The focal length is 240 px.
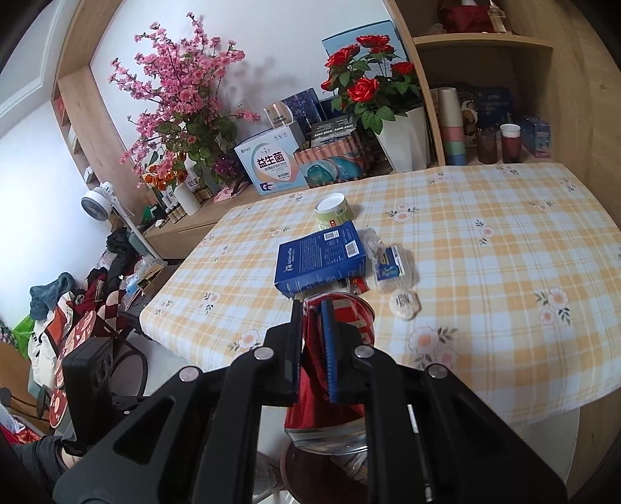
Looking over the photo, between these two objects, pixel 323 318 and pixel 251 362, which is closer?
pixel 251 362

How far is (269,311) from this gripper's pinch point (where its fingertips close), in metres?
0.294

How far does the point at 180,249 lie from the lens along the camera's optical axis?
1403 mm

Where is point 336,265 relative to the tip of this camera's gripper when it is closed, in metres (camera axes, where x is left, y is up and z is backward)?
(-0.038, 0.011, -0.234)

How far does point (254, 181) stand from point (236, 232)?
32.8 centimetres

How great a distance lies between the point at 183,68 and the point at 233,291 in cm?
106.9

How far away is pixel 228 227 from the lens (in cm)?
78.0

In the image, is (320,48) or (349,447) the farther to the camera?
(320,48)

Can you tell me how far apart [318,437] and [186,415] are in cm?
6.1

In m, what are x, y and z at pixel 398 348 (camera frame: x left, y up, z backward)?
(-0.108, -0.124, -0.265)

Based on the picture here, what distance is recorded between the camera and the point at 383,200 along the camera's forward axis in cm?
53.6

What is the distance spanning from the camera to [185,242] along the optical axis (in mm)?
1308

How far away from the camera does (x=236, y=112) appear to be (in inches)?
38.46

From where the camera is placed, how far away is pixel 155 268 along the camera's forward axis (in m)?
1.135

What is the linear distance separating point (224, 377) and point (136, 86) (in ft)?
4.001

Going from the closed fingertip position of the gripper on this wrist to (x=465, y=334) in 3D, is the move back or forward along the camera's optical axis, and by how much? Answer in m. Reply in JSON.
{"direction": "forward", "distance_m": 0.106}

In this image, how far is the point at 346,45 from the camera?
617mm

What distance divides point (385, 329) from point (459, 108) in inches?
23.24

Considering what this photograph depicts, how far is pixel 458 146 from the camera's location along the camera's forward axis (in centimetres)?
52.7

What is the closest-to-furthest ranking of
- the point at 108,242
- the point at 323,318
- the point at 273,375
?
the point at 273,375, the point at 323,318, the point at 108,242

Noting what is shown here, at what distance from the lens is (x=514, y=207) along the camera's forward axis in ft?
1.114

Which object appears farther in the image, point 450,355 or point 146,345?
point 146,345

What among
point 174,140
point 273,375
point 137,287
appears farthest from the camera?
point 137,287

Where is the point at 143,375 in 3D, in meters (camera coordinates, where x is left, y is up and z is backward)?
(1.002, -0.761, -1.019)

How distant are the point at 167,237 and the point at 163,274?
41.9cm

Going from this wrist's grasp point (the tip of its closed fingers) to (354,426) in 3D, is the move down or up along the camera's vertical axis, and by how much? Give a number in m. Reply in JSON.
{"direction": "down", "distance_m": 0.037}

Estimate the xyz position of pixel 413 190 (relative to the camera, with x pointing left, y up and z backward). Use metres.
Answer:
(-0.242, 0.139, -0.522)
